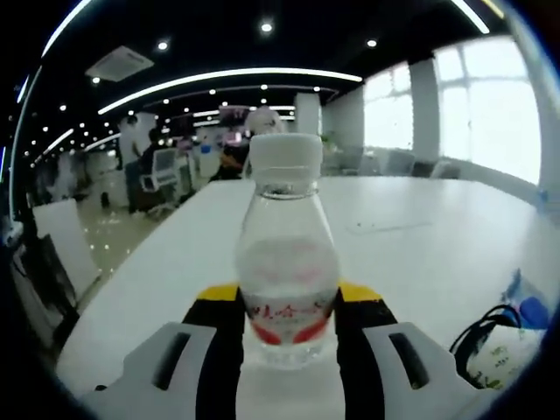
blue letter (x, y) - not visible
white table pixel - (x=420, y=254)
